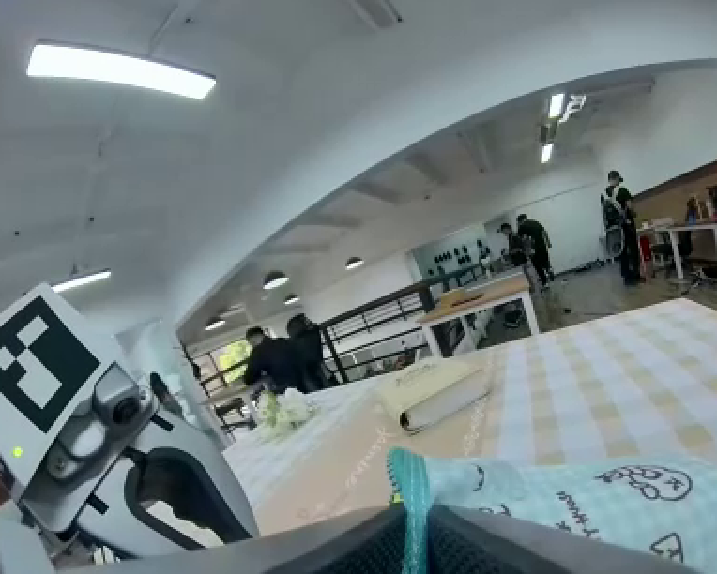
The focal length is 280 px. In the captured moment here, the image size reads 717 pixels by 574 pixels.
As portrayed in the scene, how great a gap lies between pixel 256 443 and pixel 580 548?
2.614ft

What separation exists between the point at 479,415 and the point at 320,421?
1.334 ft

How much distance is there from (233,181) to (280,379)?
2.691m

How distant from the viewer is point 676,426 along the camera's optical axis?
0.146 metres

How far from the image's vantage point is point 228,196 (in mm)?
3829

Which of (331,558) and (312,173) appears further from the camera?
(312,173)

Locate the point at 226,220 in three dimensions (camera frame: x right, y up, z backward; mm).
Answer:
(-1790, 945, -3915)

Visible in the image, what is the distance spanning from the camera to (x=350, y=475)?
33.6 cm

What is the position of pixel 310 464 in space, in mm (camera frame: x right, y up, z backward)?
(-94, -293, -422)

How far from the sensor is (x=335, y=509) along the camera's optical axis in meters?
0.274

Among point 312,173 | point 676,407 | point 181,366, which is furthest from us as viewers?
point 181,366

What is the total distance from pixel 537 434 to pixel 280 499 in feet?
1.230

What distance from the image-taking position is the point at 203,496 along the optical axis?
0.156 meters

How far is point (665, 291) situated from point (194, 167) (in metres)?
6.563

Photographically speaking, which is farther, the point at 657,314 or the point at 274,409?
the point at 274,409

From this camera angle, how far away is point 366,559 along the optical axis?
0.062m

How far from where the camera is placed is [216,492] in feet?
0.506

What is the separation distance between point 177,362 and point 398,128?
17.064ft

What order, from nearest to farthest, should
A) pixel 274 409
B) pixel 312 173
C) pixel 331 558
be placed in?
1. pixel 331 558
2. pixel 274 409
3. pixel 312 173

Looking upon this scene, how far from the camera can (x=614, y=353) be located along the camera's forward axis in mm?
340

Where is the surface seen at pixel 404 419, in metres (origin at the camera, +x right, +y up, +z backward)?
(0.067, -0.202, -0.398)

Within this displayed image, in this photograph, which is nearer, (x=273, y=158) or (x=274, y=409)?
(x=274, y=409)

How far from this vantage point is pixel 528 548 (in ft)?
0.137
